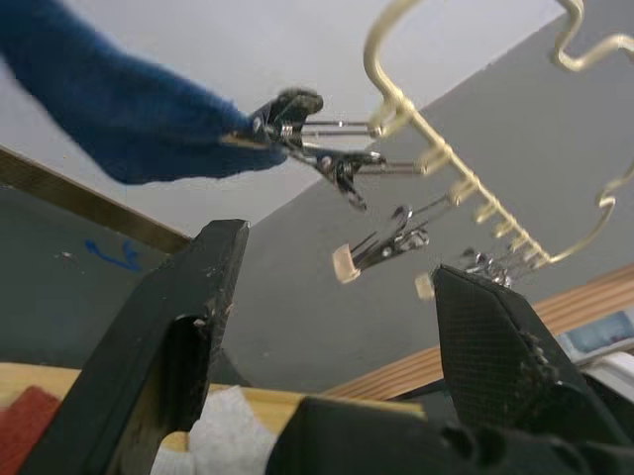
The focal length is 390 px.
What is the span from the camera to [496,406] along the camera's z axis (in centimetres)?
6.9

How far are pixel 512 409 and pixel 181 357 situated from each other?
0.057m

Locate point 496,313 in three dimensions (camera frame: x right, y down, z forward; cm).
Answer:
(3.5, 1.5, 7.5)

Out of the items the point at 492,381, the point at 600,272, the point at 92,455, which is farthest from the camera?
the point at 600,272

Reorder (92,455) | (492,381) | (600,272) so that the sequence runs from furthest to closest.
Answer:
1. (600,272)
2. (492,381)
3. (92,455)

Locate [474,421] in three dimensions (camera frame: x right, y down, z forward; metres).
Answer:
(0.029, 0.034, 0.071)

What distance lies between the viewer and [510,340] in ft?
0.231

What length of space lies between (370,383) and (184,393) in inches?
28.18

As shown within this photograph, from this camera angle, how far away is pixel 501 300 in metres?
0.077

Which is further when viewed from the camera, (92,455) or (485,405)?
(485,405)

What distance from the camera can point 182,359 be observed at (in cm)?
6.6

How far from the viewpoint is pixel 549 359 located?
6.4 centimetres

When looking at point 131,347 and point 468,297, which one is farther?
point 468,297

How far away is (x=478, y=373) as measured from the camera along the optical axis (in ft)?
0.242

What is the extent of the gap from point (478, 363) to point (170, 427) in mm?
58

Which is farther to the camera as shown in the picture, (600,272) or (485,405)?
(600,272)

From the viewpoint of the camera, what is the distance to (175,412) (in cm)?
6.9

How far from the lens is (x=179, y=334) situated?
0.207ft

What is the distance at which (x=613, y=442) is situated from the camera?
57 millimetres

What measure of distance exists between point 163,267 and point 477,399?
6.3 centimetres

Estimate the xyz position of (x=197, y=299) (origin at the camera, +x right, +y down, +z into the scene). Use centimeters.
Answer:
(-2.0, 1.0, 6.4)
